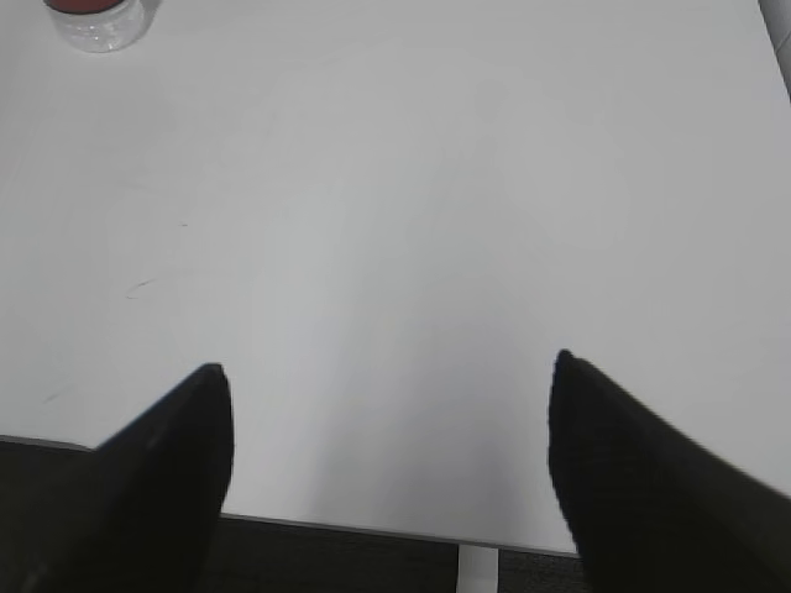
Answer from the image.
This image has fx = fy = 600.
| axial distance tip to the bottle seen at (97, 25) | 0.35 m |
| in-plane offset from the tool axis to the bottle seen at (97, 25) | Left by 0.19 m, up by 0.06 m |
